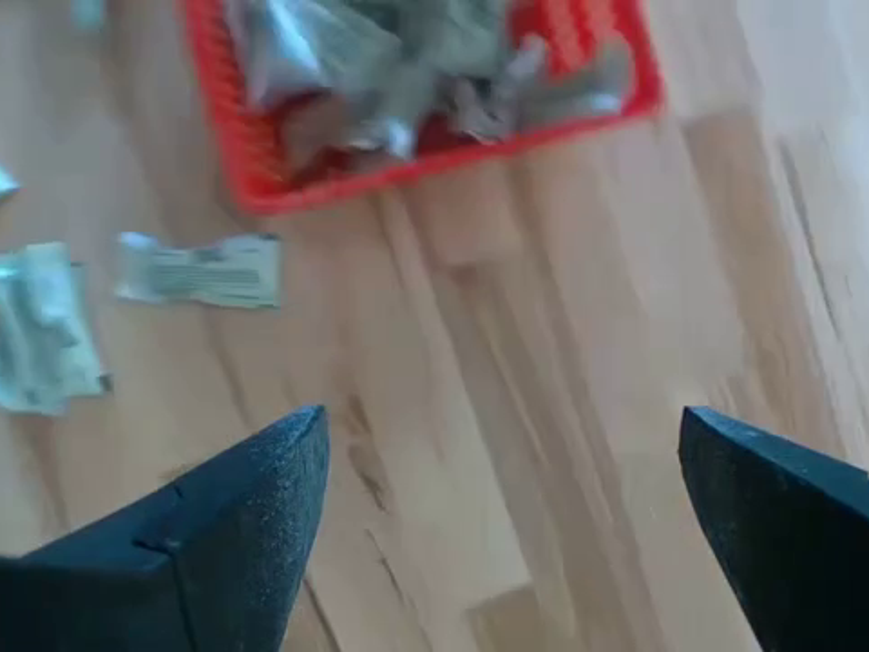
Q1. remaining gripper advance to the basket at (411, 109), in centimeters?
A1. I'd say 14.0 cm.

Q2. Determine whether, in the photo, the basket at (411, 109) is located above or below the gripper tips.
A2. The basket at (411, 109) appears above the gripper tips in the photo.

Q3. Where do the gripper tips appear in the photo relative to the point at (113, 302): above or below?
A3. In the photo, the gripper tips are below the point at (113, 302).

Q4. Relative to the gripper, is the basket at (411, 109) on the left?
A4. yes

